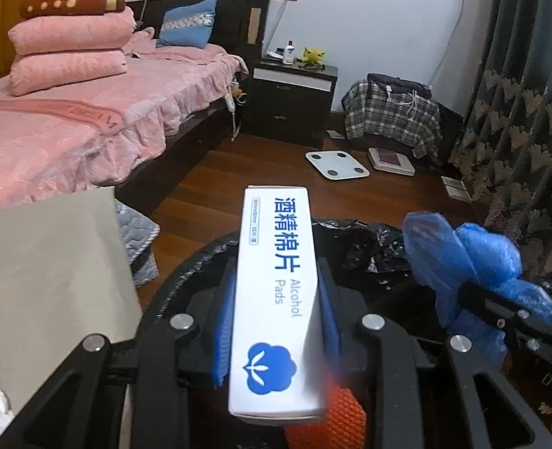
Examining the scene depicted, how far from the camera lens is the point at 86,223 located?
1.068ft

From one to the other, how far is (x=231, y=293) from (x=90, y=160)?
31.54 inches

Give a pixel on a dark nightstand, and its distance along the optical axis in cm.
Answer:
(290,97), 158.7 cm

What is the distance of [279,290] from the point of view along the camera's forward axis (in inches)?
4.10

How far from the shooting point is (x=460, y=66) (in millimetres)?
1528

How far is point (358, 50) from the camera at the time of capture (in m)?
1.649

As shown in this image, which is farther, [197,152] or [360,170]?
[360,170]

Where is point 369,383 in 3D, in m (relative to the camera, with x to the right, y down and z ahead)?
(0.024, 0.043, 0.068)

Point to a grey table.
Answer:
(11,265)

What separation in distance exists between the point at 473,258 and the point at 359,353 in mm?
119

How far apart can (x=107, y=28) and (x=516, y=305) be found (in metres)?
1.463

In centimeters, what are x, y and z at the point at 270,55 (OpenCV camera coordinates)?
(-3.5, -105.8, 164.8)

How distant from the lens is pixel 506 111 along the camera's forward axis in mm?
1111

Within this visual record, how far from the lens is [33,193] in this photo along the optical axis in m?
0.511

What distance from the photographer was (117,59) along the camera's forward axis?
1.055 meters

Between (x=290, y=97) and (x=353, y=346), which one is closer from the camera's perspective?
(x=353, y=346)

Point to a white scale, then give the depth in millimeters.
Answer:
(338, 164), 1605 millimeters

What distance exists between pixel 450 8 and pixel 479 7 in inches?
9.51

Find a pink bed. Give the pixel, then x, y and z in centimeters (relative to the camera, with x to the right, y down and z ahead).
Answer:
(35,130), at (-69.7, -24.8, 61.1)

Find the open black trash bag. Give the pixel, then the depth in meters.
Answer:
(199,270), 0.285 meters

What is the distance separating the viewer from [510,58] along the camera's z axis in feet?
3.241

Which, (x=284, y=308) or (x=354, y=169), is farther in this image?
(x=354, y=169)
